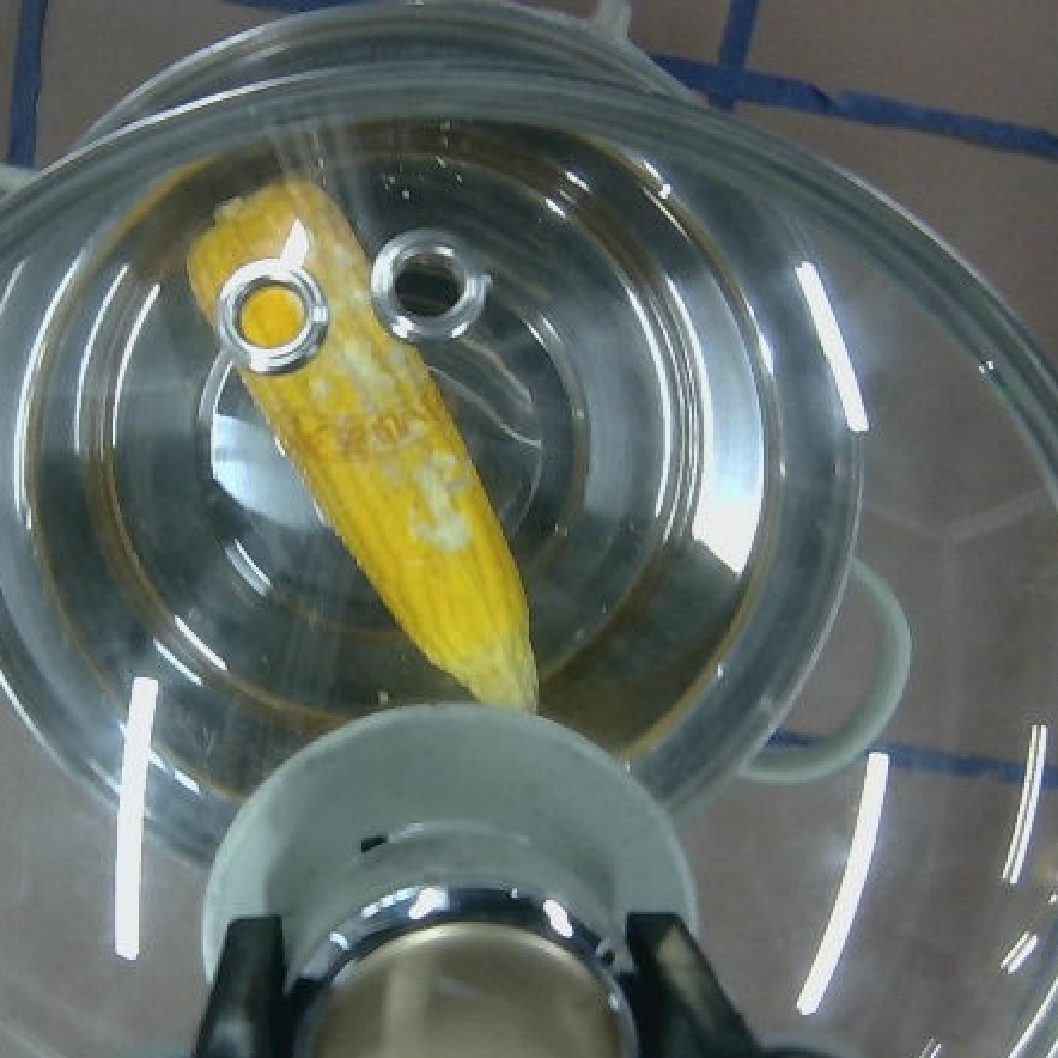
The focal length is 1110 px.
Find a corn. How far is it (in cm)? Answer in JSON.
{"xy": [357, 417], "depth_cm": 24.6}
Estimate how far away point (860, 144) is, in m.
0.40
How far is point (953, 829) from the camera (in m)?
0.43
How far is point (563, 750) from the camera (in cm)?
15.5
